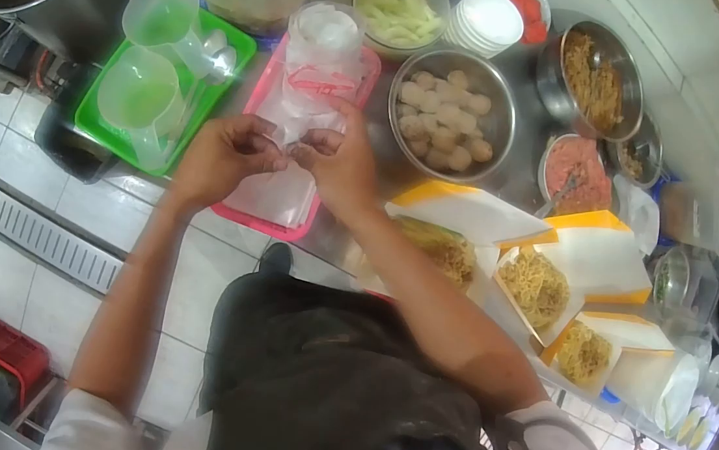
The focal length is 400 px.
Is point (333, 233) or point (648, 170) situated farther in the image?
point (648, 170)

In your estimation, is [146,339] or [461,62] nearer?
[146,339]

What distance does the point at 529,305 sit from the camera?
0.65 meters

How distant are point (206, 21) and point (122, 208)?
3.362ft

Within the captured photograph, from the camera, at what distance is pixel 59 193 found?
4.196 ft

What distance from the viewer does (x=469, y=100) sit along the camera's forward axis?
1.885 feet

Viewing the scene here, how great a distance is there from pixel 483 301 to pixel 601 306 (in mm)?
240

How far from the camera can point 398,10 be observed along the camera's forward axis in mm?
494

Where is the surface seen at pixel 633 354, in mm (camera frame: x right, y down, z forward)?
(601, 254, 689)

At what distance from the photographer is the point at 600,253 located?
1.874 feet

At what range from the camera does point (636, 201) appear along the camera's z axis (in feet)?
2.06

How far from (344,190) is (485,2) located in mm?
345

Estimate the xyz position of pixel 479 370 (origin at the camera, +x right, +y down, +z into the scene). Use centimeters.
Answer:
(11.5, 13.5, 35.0)

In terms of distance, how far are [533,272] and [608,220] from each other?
0.19 metres

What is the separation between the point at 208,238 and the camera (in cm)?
139.7

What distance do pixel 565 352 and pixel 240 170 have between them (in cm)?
68.5

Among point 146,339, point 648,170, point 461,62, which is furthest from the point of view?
point 648,170

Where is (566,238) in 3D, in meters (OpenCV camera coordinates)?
(0.350, 0.012, 0.615)

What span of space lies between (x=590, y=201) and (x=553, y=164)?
0.302 feet

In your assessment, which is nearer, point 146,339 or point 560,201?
point 146,339

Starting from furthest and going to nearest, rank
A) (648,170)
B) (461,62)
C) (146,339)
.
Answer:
1. (648,170)
2. (461,62)
3. (146,339)

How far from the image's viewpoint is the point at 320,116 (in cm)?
51.0

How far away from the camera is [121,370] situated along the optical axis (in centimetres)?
33.7
